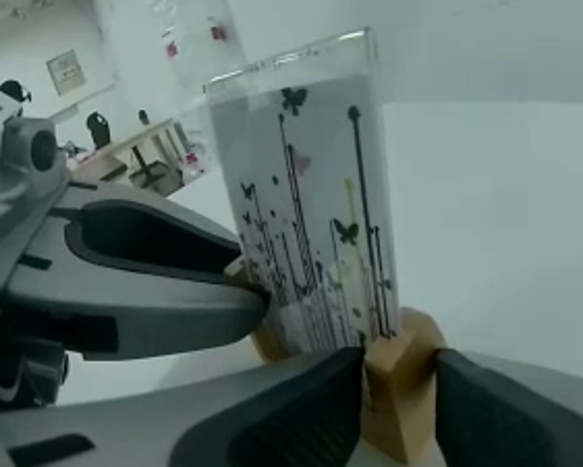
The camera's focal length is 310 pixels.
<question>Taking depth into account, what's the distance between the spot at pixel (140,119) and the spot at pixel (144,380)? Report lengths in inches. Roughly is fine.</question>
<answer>198 inches.</answer>
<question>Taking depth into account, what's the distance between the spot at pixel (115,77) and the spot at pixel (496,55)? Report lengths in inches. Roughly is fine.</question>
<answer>244 inches.</answer>
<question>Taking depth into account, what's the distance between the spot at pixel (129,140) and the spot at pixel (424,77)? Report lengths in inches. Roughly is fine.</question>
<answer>103 inches.</answer>
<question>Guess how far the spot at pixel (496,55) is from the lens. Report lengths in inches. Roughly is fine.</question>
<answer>18 inches.</answer>
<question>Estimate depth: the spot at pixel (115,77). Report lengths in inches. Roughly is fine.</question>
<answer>199 inches.</answer>
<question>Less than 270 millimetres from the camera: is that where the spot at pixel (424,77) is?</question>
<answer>No.</answer>
